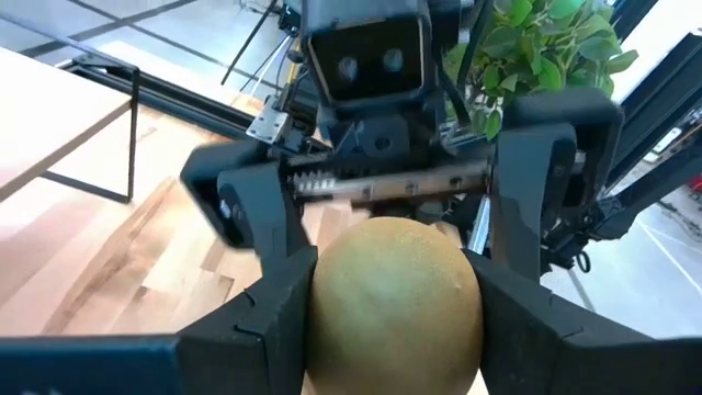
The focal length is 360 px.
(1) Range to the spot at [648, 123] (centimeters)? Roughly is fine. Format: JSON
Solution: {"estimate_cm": 315}
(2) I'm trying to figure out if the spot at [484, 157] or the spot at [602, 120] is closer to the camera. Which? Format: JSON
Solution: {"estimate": "spot at [602, 120]"}
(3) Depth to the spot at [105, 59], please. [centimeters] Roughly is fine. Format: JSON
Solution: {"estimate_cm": 60}
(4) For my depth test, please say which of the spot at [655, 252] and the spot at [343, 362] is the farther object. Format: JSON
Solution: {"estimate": "spot at [655, 252]"}
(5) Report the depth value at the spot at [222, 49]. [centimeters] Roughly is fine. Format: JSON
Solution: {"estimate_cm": 279}
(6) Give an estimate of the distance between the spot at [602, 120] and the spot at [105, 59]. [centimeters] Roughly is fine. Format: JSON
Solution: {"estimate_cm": 73}
